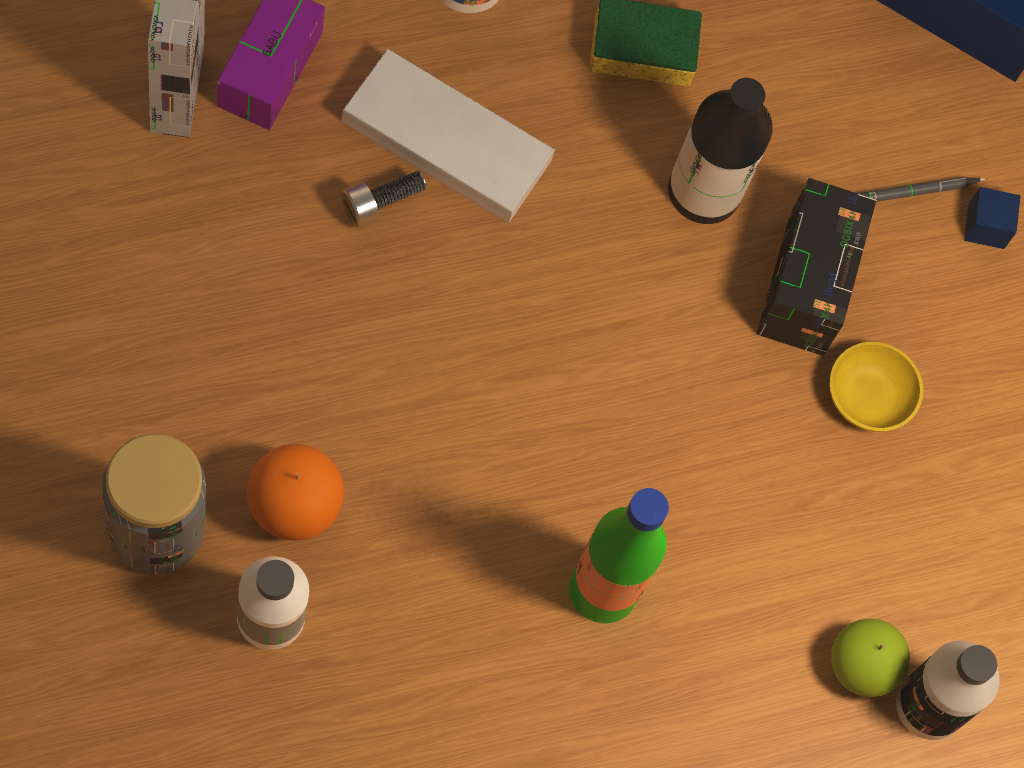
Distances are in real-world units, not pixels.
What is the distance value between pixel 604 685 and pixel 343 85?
0.599 metres

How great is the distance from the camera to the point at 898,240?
2343mm

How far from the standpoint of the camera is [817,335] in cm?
225.7

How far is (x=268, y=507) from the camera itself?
83.32 inches

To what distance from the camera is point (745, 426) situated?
7.414ft

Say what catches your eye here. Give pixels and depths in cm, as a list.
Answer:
- box (447, 135): 229.7 cm

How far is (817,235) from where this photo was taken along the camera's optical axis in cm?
224.9

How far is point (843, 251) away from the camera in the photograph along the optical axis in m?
2.247

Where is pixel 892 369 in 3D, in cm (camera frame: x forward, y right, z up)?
(228.5, 33.9, 1.3)

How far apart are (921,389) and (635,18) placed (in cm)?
43.1

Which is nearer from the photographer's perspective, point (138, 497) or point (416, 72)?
point (138, 497)

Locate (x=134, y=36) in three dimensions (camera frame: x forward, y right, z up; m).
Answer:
(2.323, -0.342, 0.315)

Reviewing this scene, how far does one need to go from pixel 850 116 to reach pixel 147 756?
875 mm

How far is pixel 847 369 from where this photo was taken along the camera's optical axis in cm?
228.1

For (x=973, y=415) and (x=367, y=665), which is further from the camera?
(x=973, y=415)

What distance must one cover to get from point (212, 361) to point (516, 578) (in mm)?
324

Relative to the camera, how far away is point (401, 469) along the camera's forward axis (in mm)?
2207
